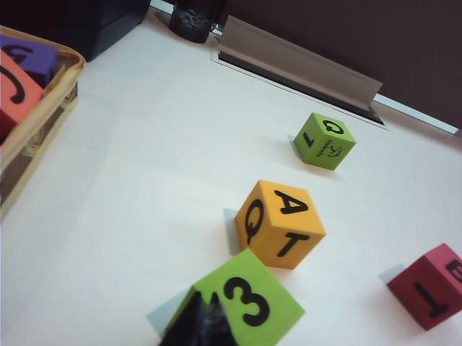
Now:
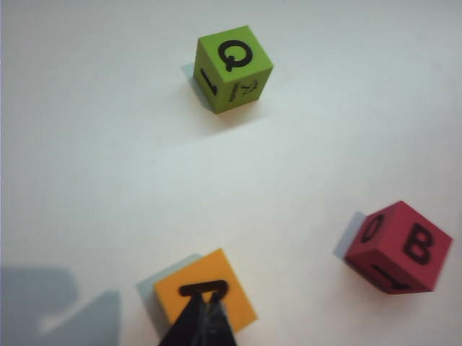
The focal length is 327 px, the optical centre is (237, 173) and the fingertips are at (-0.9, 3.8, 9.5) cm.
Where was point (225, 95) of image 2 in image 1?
[317, 148]
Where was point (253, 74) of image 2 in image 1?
[342, 140]
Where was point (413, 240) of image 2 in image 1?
[454, 267]
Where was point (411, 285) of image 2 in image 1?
[451, 303]
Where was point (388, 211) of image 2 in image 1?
[432, 251]
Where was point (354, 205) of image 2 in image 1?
[399, 257]
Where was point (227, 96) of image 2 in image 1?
[318, 149]
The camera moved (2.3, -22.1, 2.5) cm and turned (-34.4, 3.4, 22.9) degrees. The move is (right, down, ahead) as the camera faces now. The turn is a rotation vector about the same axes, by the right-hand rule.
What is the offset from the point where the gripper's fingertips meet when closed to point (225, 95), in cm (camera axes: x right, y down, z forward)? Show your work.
In image 1: (317, 148)
Lens distortion: small
Without the rotation = (317, 148) rotated by (34.4, -3.4, -22.9) degrees = (250, -120)
Parallax in y = -120 - 95 = -215 px
Pixels from centre = -120 - 173 = -293 px
Depth = (focal length * move down - pixels from centre * move ahead) / parallax = (327 * (-22.1) - (-293) * 2.5) / (-215) = (-7226.7 - (-732.5)) / (-215) = -6494.2 / (-215) = 30.2 cm
Right of the camera = (x - centre x) * depth / focal length = (225 - 237) * 30.2 / 327 = -1.1 cm
Down from the camera = (y - centre y) * depth / focal length = (95 - 173) * 30.2 / 327 = -7.2 cm
Offset = (right, down, depth) - fingertips = (-1.1, -7.2, 30.2) - (-0.9, 3.8, 9.5) = (-0.2, -11.0, 20.7) cm
Is that point where the fingertips would close? no
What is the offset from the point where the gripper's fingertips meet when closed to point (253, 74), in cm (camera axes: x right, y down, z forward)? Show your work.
In image 1: (342, 140)
Lens distortion: small
Without the rotation = (342, 140) rotated by (34.4, -3.4, -22.9) degrees = (277, -148)
Parallax in y = -148 - 74 = -222 px
Pixels from centre = -148 - 173 = -321 px
Depth = (focal length * move down - pixels from centre * move ahead) / parallax = (327 * (-22.1) - (-321) * 2.5) / (-222) = (-7226.7 - (-802.5)) / (-222) = -6424.2 / (-222) = 28.9 cm
Right of the camera = (x - centre x) * depth / focal length = (253 - 237) * 28.9 / 327 = 1.4 cm
Down from the camera = (y - centre y) * depth / focal length = (74 - 173) * 28.9 / 327 = -8.7 cm
Offset = (right, down, depth) - fingertips = (1.4, -8.7, 28.9) - (-0.9, 3.8, 9.5) = (2.3, -12.5, 19.4) cm
Is that point where the fingertips would close? no
